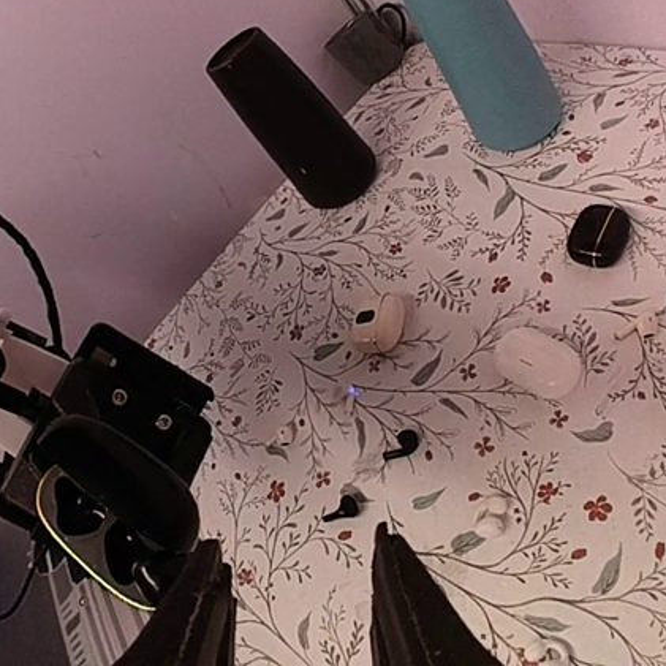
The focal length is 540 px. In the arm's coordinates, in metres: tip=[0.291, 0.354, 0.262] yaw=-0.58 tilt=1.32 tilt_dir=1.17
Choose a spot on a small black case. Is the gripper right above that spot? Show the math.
Small black case: pixel (598, 238)
Spot straight below the gripper: (559, 637)
Offset right in the picture ≈ 0.116 m
Offset up in the picture ≈ 0.243 m
Picture right, in the arm's axes = (cos(yaw), sin(yaw)) = (cos(-0.58), sin(-0.58)) = (0.836, -0.548)
Picture up, in the arm's axes = (-sin(yaw), cos(yaw)) = (0.548, 0.836)
Move = offset right · picture right + offset up · picture up = 0.116 · (0.836, -0.548) + 0.243 · (0.548, 0.836) = (0.230, 0.140) m
Target = tip + move = (0.291, 0.354) + (0.230, 0.140) = (0.521, 0.494) m
Distance to move = √(0.230² + 0.140²) = 0.269 m
Lined up (within 0.02 m)? 0.269 ≥ 0.02, so no
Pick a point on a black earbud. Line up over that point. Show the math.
Black earbud: pixel (408, 440)
Spot straight below the gripper: (559, 637)
Offset right in the picture ≈ -0.069 m
Offset up in the picture ≈ 0.163 m
Picture right, in the arm's axes = (cos(yaw), sin(yaw)) = (cos(-0.58), sin(-0.58)) = (0.836, -0.548)
Picture up, in the arm's axes = (-sin(yaw), cos(yaw)) = (0.548, 0.836)
Move = offset right · picture right + offset up · picture up = -0.069 · (0.836, -0.548) + 0.163 · (0.548, 0.836) = (0.032, 0.174) m
Target = tip + move = (0.291, 0.354) + (0.032, 0.174) = (0.323, 0.528) m
Distance to move = √(0.032² + 0.174²) = 0.177 m
Already lined up (within 0.02 m)? 0.177 ≥ 0.02, so no
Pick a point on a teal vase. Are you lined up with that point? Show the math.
Teal vase: pixel (478, 41)
Spot straight below the gripper: (559, 637)
Offset right in the picture ≈ 0.115 m (measured parallel to the ground, though from here the point appears left of the landing spot)
Offset up in the picture ≈ 0.399 m
Picture right, in the arm's axes = (cos(yaw), sin(yaw)) = (cos(-0.58), sin(-0.58)) = (0.836, -0.548)
Picture up, in the arm's axes = (-sin(yaw), cos(yaw)) = (0.548, 0.836)
Move = offset right · picture right + offset up · picture up = 0.115 · (0.836, -0.548) + 0.399 · (0.548, 0.836) = (0.315, 0.271) m
Target = tip + move = (0.291, 0.354) + (0.315, 0.271) = (0.606, 0.625) m
Distance to move = √(0.315² + 0.271²) = 0.416 m
Lined up (within 0.02 m)? 0.416 ≥ 0.02, so no
